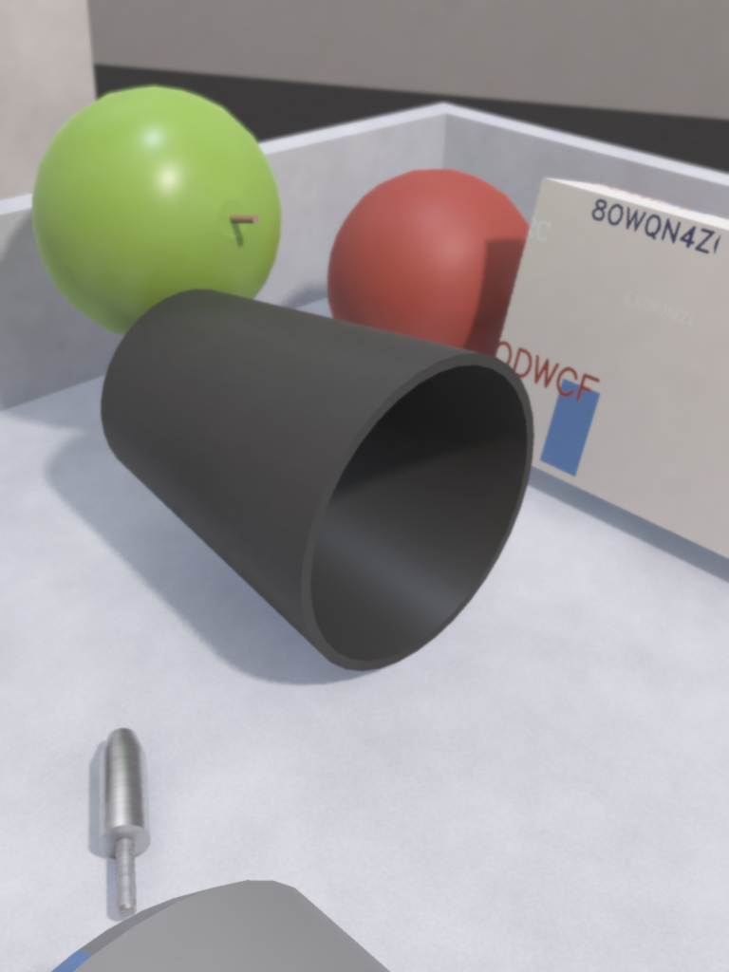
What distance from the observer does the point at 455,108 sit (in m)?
0.535

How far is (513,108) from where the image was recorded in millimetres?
3469

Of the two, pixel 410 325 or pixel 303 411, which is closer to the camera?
pixel 303 411

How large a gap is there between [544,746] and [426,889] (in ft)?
0.175

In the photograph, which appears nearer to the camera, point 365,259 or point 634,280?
point 634,280

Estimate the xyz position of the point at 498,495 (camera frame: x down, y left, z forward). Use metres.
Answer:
(0.003, -0.038, 0.316)

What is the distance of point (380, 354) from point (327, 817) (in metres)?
0.108

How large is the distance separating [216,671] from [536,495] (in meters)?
0.134

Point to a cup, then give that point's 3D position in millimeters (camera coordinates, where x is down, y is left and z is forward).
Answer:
(282, 440), at (-10, 19, 261)

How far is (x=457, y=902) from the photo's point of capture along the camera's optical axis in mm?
237

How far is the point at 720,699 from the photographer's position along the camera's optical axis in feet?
0.964

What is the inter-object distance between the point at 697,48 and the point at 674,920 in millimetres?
3559

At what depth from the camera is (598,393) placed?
13.96 inches

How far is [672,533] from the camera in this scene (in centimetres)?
36.0

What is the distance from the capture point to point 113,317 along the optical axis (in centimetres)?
33.6

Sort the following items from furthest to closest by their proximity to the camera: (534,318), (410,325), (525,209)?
(525,209)
(410,325)
(534,318)

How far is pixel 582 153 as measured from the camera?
19.01 inches

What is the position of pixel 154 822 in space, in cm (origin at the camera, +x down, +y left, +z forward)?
(7.6, 4.7, 25.3)
